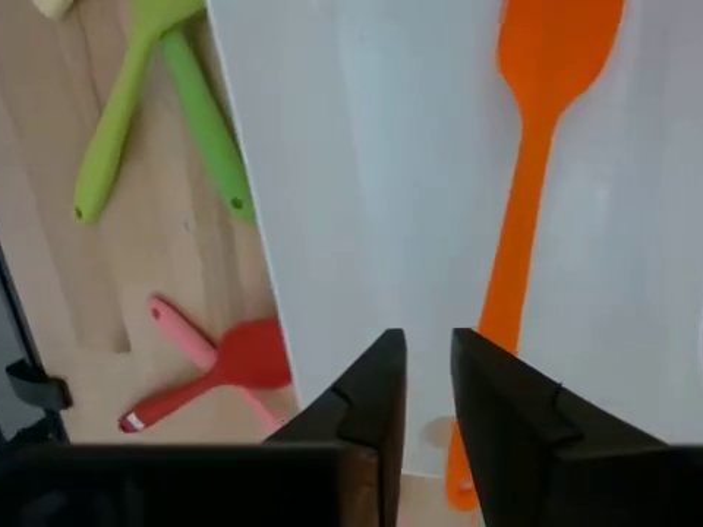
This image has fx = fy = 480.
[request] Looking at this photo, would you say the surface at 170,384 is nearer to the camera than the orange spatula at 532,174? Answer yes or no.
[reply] No.
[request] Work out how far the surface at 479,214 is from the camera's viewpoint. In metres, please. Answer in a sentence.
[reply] Measured from the camera, the surface at 479,214 is 0.21 m away.
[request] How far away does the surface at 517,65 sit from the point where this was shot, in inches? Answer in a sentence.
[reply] From the viewpoint of this photo, the surface at 517,65 is 6 in away.
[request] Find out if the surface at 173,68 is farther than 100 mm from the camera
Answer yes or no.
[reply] Yes.
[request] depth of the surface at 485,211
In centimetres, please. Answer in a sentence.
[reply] From where the picture was taken, the surface at 485,211 is about 20 cm away.
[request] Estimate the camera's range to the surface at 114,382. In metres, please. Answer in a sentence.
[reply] The depth of the surface at 114,382 is 0.34 m.
